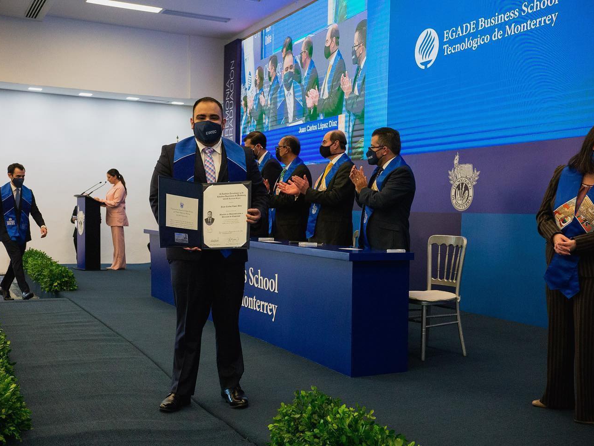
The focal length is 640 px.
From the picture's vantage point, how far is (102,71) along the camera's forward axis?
35.1 ft

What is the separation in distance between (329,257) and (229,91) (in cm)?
805

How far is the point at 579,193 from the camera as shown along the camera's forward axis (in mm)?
3085

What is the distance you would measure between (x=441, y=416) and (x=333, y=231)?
2445mm

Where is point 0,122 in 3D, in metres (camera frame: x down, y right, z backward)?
(-1.66, -4.92, -10.66)

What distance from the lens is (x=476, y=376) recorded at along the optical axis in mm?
3926

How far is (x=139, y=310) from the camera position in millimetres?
6294

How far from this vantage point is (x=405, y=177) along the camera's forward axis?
4334 mm

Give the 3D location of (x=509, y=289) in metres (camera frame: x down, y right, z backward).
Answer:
(0.61, 1.96, -5.84)

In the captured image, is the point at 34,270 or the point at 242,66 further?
the point at 242,66

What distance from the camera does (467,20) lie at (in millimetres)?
6296

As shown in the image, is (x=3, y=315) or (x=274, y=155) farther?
(x=274, y=155)

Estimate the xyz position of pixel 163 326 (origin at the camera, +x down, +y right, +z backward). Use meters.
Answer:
(0.88, -1.14, -5.43)

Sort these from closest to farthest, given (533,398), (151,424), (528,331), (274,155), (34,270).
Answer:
(151,424)
(533,398)
(528,331)
(34,270)
(274,155)

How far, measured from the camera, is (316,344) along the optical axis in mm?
4170

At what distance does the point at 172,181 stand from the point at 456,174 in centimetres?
421

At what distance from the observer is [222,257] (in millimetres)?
3103

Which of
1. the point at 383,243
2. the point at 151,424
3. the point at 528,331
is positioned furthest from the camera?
the point at 528,331

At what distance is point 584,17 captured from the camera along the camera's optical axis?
513 cm

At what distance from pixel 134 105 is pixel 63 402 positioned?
9242mm

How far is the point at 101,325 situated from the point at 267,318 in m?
1.53

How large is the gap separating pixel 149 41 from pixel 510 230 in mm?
7642

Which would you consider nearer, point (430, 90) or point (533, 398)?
point (533, 398)
